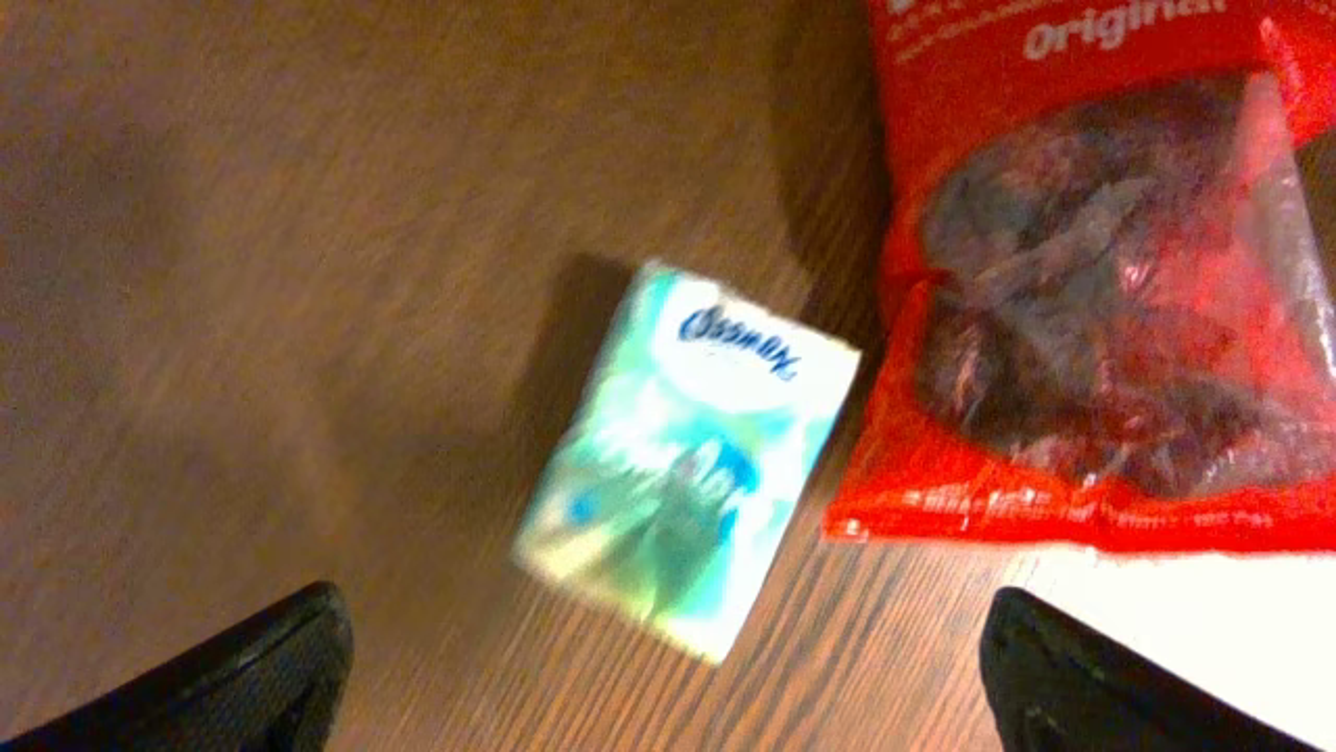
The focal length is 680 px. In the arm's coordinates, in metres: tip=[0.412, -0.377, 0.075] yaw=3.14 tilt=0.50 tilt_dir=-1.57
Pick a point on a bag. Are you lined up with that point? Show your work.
Bag: at (1101, 408)
Where the gripper would land: (662, 556)
Offset right in the image ≈ 0.086 m
Offset up in the image ≈ 0.031 m
Image right, in the arm's axes = (cos(yaw), sin(yaw)) = (cos(3.14), sin(3.14)) = (-1.000, 0.002)
Image up, in the arm's axes = (-sin(yaw), cos(yaw)) = (-0.002, -1.000)
Move = offset right × image right + offset up × image up = 0.086 × (-1.000, 0.002) + 0.031 × (-0.002, -1.000) = (-0.086, -0.031) m
Goal = tip + move = (0.412, -0.377) + (-0.086, -0.031) = (0.326, -0.408) m
Length of the move = √((-0.086)² + (-0.031)²) = 0.091 m
Lined up (within 0.02 m)? 0.091 ≥ 0.02, so no
